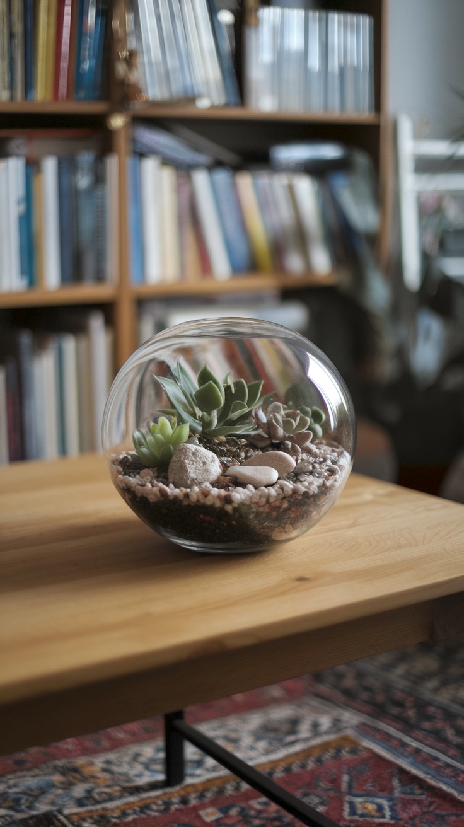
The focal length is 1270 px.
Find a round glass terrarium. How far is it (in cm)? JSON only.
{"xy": [229, 434], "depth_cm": 103.1}
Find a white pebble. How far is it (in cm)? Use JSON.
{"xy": [253, 474], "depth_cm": 98.4}
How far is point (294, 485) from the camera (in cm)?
98.4
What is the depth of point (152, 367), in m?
1.048
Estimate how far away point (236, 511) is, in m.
0.968
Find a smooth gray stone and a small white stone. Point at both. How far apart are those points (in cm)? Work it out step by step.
Smooth gray stone: at (273, 461), depth ≈ 99.9 cm
Small white stone: at (193, 466), depth ≈ 99.0 cm
Gap in the image plane ≈ 6.3 cm
Depth gap = 99.9 - 99.0 = 0.9 cm
Total distance = sqrt(gap in the image plane^2 + depth gap^2) = sqrt(6.3^2 + 0.9^2) = 6.4 cm
